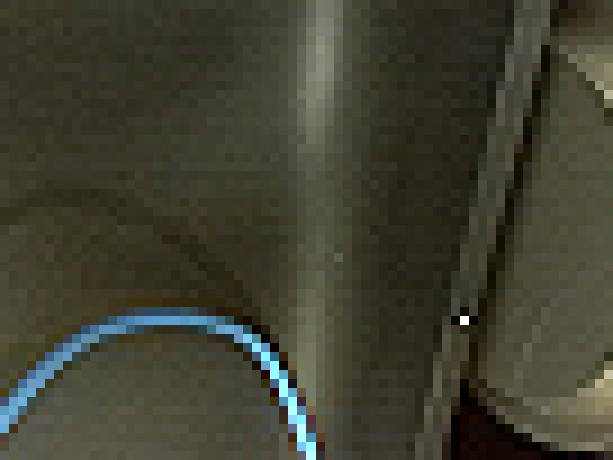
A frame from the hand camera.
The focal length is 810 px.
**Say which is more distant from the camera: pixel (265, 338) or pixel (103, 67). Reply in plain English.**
Pixel (265, 338) lies farther out.

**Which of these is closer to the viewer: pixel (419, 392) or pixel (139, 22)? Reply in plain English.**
That would be pixel (139, 22).

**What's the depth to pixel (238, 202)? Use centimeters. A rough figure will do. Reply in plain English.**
Maybe 21 centimeters.

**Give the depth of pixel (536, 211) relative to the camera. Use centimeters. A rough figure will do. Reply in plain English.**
Roughly 20 centimeters.

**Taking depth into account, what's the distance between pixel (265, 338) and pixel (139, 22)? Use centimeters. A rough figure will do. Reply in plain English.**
approx 9 centimeters

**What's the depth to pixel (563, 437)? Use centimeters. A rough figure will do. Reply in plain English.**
Somewhere near 21 centimeters.

